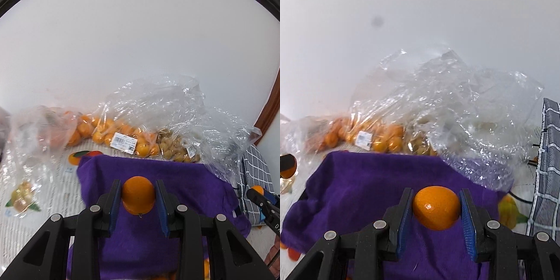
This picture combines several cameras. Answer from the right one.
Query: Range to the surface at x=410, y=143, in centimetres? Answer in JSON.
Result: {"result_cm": 33.0}
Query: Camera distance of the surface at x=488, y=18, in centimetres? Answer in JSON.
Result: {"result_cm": 26.8}
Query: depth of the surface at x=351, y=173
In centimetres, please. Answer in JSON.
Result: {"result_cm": 31.7}
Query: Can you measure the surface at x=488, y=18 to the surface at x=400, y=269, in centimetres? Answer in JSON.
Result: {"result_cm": 47.3}
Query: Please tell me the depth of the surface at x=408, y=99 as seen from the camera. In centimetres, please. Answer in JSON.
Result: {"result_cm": 36.1}
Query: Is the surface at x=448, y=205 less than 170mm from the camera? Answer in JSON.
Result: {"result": true}
